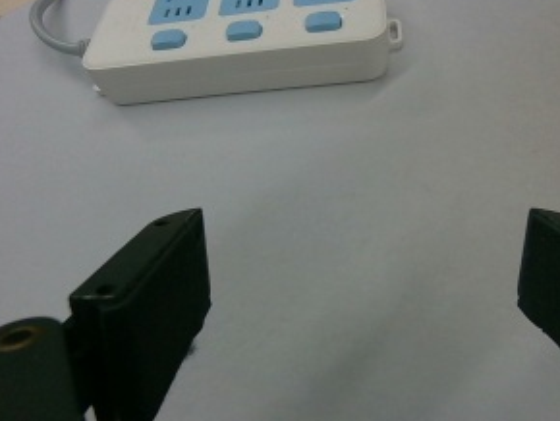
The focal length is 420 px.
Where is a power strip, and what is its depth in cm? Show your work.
Position in the image: (284, 29)
Opposite edges: (88, 49), (391, 19)
Apparent size = √((391 − 88)² + (49 − 19)²) = 304 px
Real size ≈ 16.6 cm
Depth = focal length × real size ÷ apparent size = 420 × 16.6 ÷ 304 = 22.9 cm
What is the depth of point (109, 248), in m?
0.20
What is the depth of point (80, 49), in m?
0.25
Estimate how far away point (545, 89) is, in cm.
21.5
